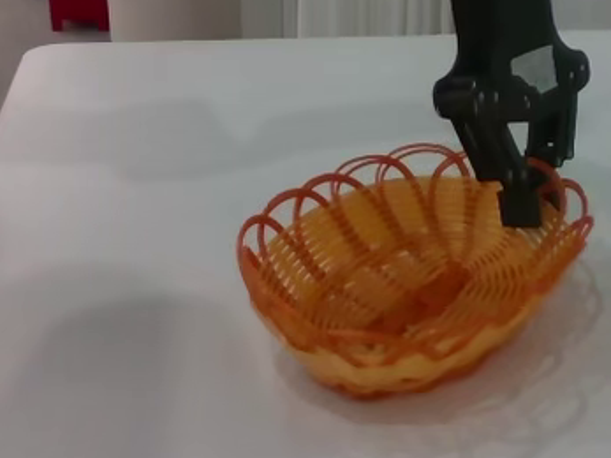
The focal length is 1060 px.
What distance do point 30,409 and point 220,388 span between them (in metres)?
0.071

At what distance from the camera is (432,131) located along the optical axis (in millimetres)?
675

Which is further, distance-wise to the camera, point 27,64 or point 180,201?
point 27,64

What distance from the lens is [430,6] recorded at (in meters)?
1.711

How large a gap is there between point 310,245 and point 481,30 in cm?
12.8

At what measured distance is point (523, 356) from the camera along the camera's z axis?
446 mm

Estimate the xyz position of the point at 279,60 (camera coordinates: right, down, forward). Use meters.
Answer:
(-0.020, -0.128, 0.807)

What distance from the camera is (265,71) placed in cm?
78.6

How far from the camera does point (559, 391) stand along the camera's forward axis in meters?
0.424

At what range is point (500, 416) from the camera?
41.1 cm

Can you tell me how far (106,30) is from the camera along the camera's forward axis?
3196mm

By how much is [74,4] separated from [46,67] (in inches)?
98.22

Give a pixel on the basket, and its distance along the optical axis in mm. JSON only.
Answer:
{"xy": [405, 263], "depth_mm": 503}

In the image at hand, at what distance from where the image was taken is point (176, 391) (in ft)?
1.409

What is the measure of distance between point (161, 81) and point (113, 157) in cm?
14.0

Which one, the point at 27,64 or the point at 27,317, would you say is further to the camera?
the point at 27,64

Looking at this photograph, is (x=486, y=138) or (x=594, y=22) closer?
(x=486, y=138)

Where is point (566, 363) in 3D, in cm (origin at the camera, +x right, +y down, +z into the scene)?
(10.8, 5.6, 44.1)
